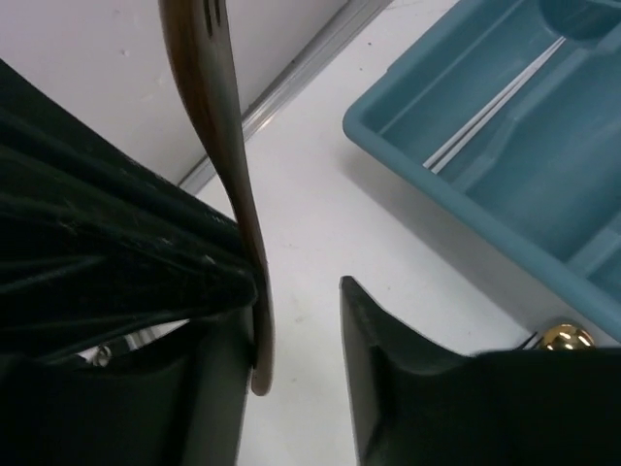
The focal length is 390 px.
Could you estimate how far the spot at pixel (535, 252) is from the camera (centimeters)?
27 centimeters from the camera.
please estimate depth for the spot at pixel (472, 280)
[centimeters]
Depth: 37 centimeters.
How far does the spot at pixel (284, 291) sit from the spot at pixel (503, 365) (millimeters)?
Best guess: 426 millimeters.
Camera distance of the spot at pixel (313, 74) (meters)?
The spot at pixel (313, 74) sits about 0.60 meters away.
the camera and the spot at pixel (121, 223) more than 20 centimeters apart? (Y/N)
N.
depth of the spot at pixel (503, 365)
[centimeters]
I'd estimate 3 centimeters.
